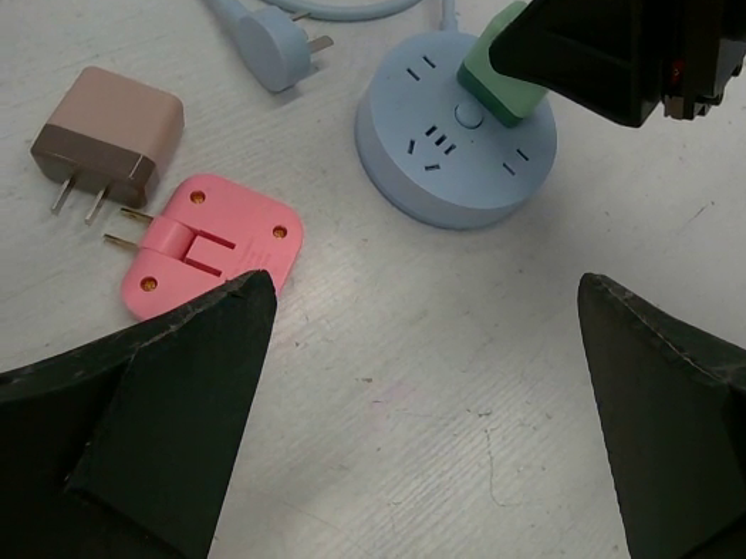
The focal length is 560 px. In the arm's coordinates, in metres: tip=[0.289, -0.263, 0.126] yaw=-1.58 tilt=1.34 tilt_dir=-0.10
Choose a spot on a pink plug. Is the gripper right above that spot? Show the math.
Pink plug: pixel (215, 243)
Going straight down, the gripper lands at: (340, 360)
Offset right in the image ~ -0.057 m
Offset up in the image ~ 0.038 m
Image right, in the arm's axes = (cos(yaw), sin(yaw)) = (cos(-1.58), sin(-1.58)) = (-0.009, -1.000)
Image up, in the arm's axes = (-sin(yaw), cos(yaw)) = (1.000, -0.009)
Move = offset right * image right + offset up * image up = -0.057 * (-0.009, -1.000) + 0.038 * (1.000, -0.009) = (0.039, 0.057) m
Goal = tip + move = (0.289, -0.263) + (0.039, 0.057) = (0.328, -0.206) m
Distance to move = sqrt(0.039**2 + 0.057**2) = 0.069 m
Lined up (within 0.02 m)? 0.069 >= 0.02, so no
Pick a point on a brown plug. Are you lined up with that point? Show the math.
Brown plug: pixel (111, 132)
Going straight down, the gripper lands at: (340, 360)
Offset right in the image ~ -0.103 m
Offset up in the image ~ 0.074 m
Image right, in the arm's axes = (cos(yaw), sin(yaw)) = (cos(-1.58), sin(-1.58)) = (-0.009, -1.000)
Image up, in the arm's axes = (-sin(yaw), cos(yaw)) = (1.000, -0.009)
Move = offset right * image right + offset up * image up = -0.103 * (-0.009, -1.000) + 0.074 * (1.000, -0.009) = (0.075, 0.102) m
Goal = tip + move = (0.289, -0.263) + (0.075, 0.102) = (0.364, -0.161) m
Distance to move = sqrt(0.075**2 + 0.102**2) = 0.127 m
Lined up (within 0.02 m)? 0.127 >= 0.02, so no
